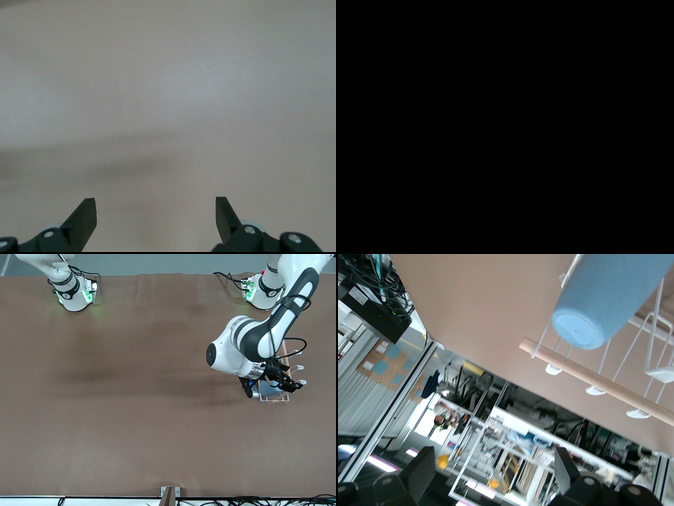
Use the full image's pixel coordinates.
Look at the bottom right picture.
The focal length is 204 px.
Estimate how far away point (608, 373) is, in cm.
52.2
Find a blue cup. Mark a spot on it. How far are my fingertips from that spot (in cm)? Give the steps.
Where the fingertips would meet: pixel (494, 459), depth ≈ 16.4 cm
Blue cup: pixel (608, 299), depth ≈ 15.5 cm
Forward = object depth - fingertip depth = 15.5 - 16.4 = -0.9 cm
Right of the fingertips ≈ 8.8 cm
Down from the fingertips ≈ -12.6 cm
Total distance = √(forward² + right² + down²) = √((-0.9)² + 8.8² + (-12.6)²) = 15.4 cm
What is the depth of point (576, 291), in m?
0.164
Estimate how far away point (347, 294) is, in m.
0.616
